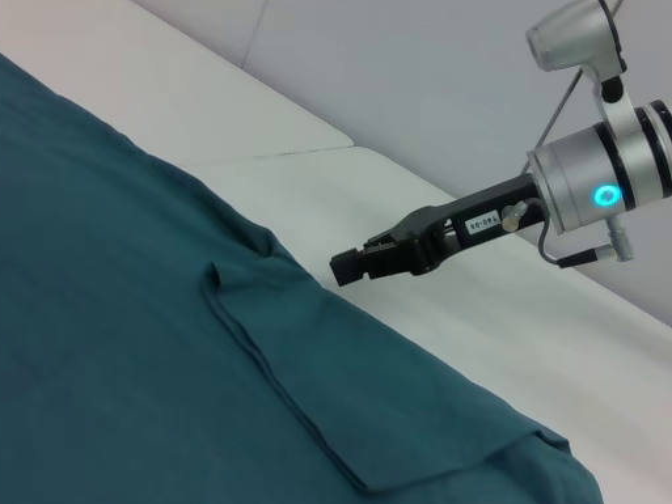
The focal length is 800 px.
Q: Compute the depth of the shirt at (76, 359) in camera coordinates. Report lengths in cm. Leave out the unit.
A: 38.9
Q: The spot at (628, 54) — depth? Report lengths in cm. Leave out the unit.
A: 81.4
Q: Roughly how much farther back than the spot at (55, 352) is the spot at (482, 123)? Report lengths in cm. Leave out the unit.
A: 51.2
Q: Would you say the spot at (180, 335) or the spot at (611, 317) is farther from the camera?
A: spot at (611, 317)
Q: Give me the depth of the spot at (414, 261). Report lengths in cm. Leave out the unit.
A: 52.3
Q: I'd like the distance from the camera to the spot at (74, 111). Report lengths in cm. Leave out the unit.
A: 65.4
